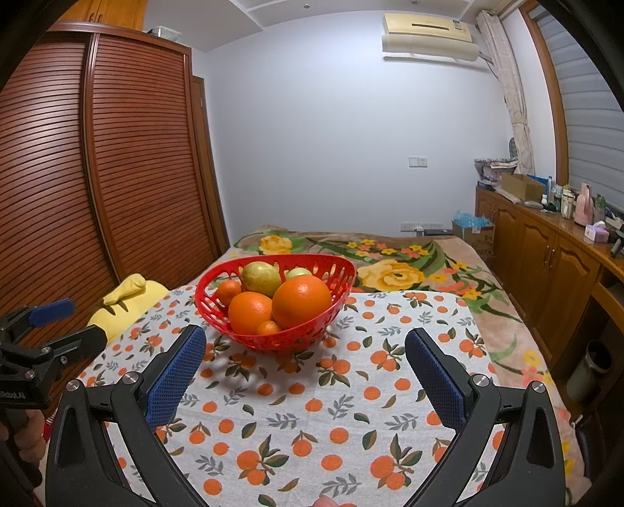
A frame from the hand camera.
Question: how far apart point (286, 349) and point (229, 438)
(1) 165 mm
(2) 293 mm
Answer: (1) 165 mm

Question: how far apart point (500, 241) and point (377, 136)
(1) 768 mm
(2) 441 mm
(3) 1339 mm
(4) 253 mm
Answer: (3) 1339 mm

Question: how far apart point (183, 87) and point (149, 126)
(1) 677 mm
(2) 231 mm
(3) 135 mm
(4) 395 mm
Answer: (4) 395 mm

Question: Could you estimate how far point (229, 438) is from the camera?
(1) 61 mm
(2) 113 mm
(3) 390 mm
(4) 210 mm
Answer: (4) 210 mm

